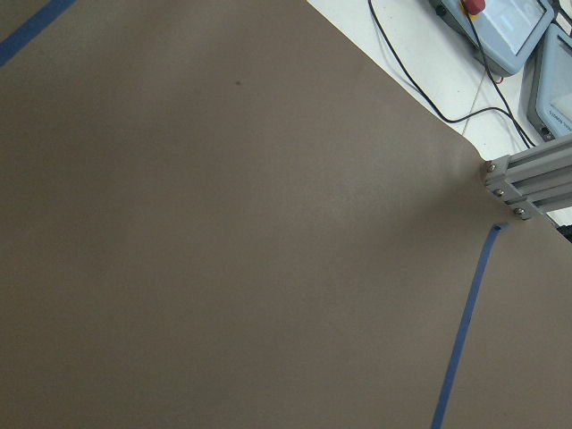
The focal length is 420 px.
1. what is the distance from camera to point column 424, row 250 minus the distance to point column 189, row 14
~2.1 inches.
2. Give me the range from the camera to point column 479, row 310.
~14.8 inches.
3. Distance from camera to point column 291, row 164 minus distance to point column 175, row 210: what is it?
~1.9 inches.
4. is the camera less than 30 inches away from point column 506, row 371
Return a boolean.
True
5. Please tell me the depth of point column 415, row 325 as seen from the camera.
~13.4 inches.
6. Estimate, in the real 3D scene, the distance from point column 189, row 14 to point column 506, row 371.
~15.9 inches.
